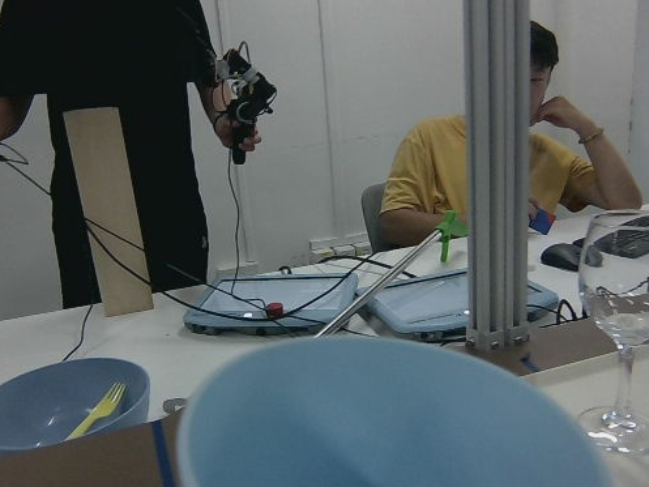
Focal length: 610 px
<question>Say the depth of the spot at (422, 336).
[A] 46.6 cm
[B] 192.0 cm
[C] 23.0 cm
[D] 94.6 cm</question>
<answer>D</answer>
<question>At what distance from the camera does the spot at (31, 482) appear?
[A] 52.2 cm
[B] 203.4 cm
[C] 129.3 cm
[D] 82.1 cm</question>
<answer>A</answer>
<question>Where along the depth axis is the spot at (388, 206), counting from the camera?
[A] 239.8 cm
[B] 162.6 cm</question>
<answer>B</answer>
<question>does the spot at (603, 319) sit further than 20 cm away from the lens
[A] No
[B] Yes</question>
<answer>B</answer>
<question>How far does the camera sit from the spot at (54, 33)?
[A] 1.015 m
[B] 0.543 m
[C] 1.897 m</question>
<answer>A</answer>
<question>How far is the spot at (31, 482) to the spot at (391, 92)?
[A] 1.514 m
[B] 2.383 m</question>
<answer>B</answer>
